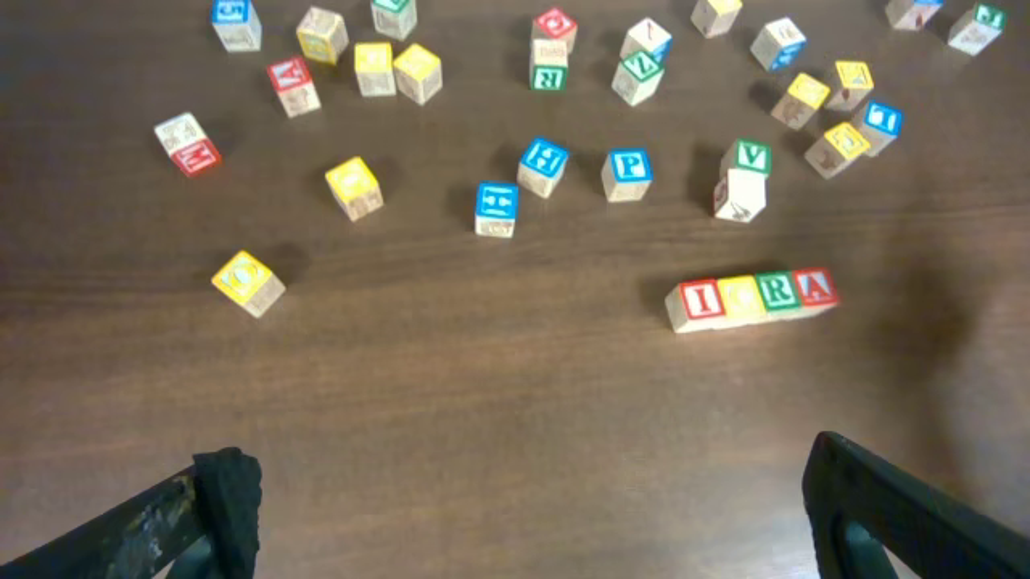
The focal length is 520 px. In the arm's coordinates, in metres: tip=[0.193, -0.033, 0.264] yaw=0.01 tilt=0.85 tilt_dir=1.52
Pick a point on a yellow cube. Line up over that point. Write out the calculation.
Yellow cube: pixel (351, 179)
Where the gripper would land: (483, 499)
Gap right in the picture ≈ -0.109 m
Gap up in the picture ≈ 0.224 m
Picture right, in the arm's axes = (cos(yaw), sin(yaw)) = (cos(0.01), sin(0.01)) = (1.000, 0.010)
Picture up, in the arm's axes = (-sin(yaw), cos(yaw)) = (-0.010, 1.000)
Move = gap right × picture right + gap up × picture up = -0.109 × (1.000, 0.010) + 0.224 × (-0.010, 1.000) = (-0.111, 0.223) m
New position = tip + move = (0.193, -0.033) + (-0.111, 0.223) = (0.082, 0.190) m
Distance to move = √((-0.111)² + 0.223²) = 0.249 m
Lined up before the move (within 0.02 m)? 0.249 ≥ 0.02, so no
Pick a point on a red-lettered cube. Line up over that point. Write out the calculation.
Red-lettered cube: pixel (696, 306)
Where the gripper would land: (483, 499)
Gap right in the picture ≈ 0.149 m
Gap up in the picture ≈ 0.133 m
Picture right, in the arm's axes = (cos(yaw), sin(yaw)) = (cos(0.01), sin(0.01)) = (1.000, 0.010)
Picture up, in the arm's axes = (-sin(yaw), cos(yaw)) = (-0.010, 1.000)
Move = gap right × picture right + gap up × picture up = 0.149 × (1.000, 0.010) + 0.133 × (-0.010, 1.000) = (0.148, 0.134) m
New position = tip + move = (0.193, -0.033) + (0.148, 0.134) = (0.341, 0.101) m
Distance to move = √(0.148² + 0.134²) = 0.200 m
Lined up before the move (within 0.02 m)? 0.200 ≥ 0.02, so no
